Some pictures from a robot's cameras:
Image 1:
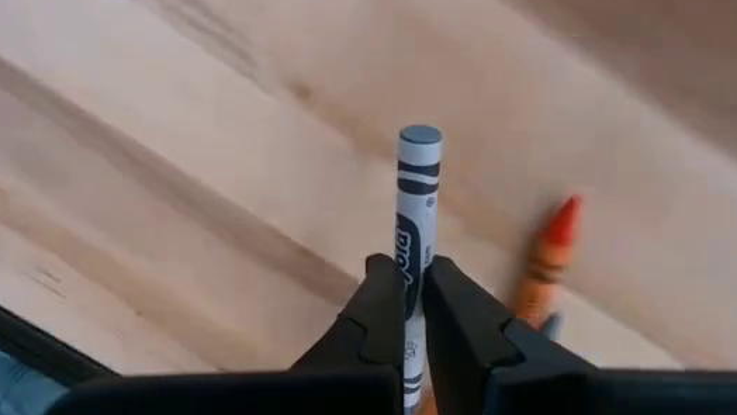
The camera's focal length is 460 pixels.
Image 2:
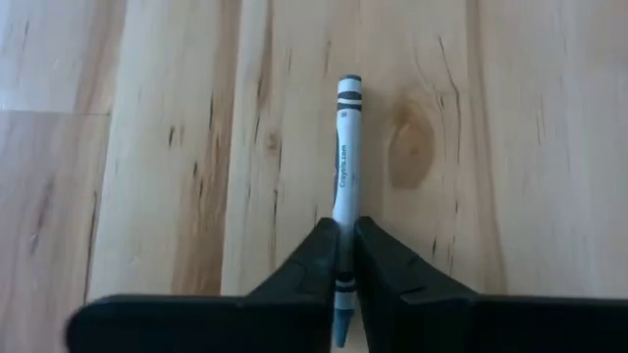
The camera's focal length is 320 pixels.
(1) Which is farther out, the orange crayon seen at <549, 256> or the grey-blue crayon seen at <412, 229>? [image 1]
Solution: The orange crayon
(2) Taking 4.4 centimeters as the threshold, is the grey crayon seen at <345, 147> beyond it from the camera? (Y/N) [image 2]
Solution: Y
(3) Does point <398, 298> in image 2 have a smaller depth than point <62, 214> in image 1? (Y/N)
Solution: Y
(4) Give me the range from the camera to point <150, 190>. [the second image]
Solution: Approx. 9.5 centimeters
